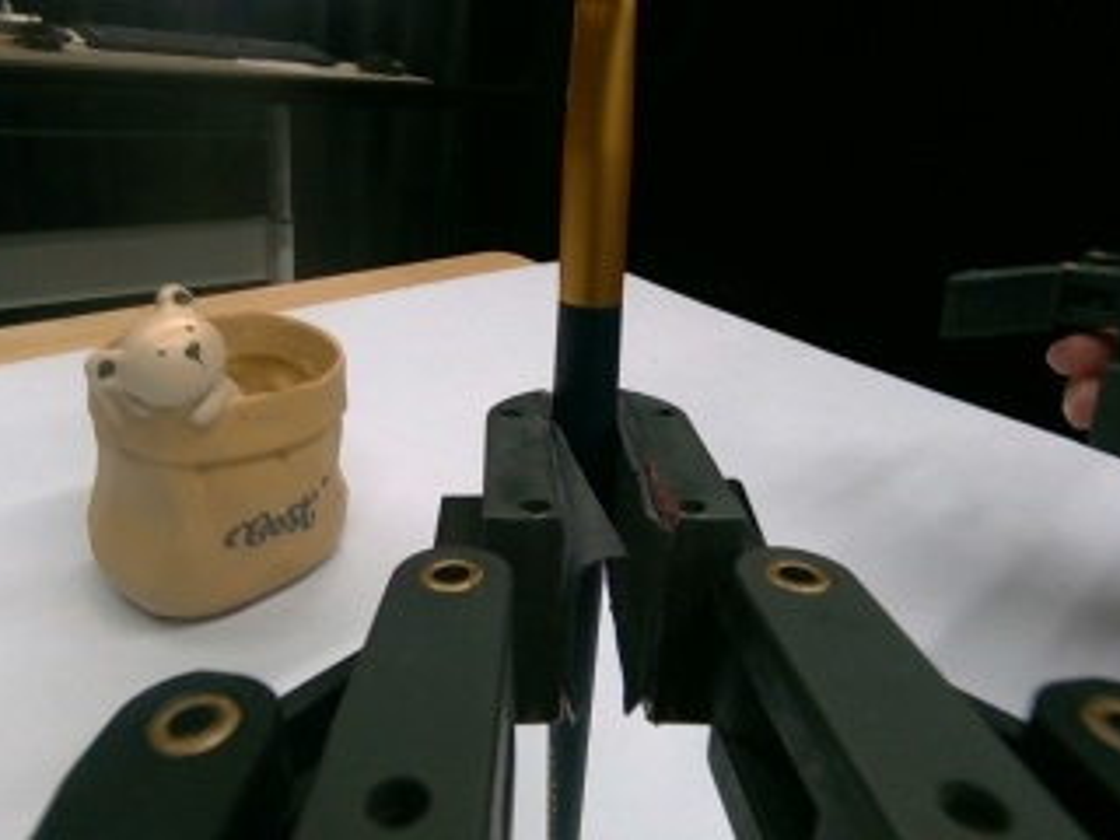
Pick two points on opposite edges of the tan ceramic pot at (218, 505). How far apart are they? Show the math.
Actual span ≈ 7.1 cm
Edges: (99, 465), (337, 465)
Span in pixels = 337 − 99 = 238 px
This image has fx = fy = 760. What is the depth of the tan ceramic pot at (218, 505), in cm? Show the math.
Depth = focal length × actual span ÷ span in pixels = 760 × 7.1 ÷ 238 = 22.7 cm
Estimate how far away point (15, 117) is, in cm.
140.9
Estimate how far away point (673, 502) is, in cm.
7.9
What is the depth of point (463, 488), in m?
0.331
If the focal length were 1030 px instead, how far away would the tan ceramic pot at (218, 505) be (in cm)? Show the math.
Depth = focal length × actual span ÷ span in pixels = 1030 × 7.1 ÷ 238 = 30.7 cm
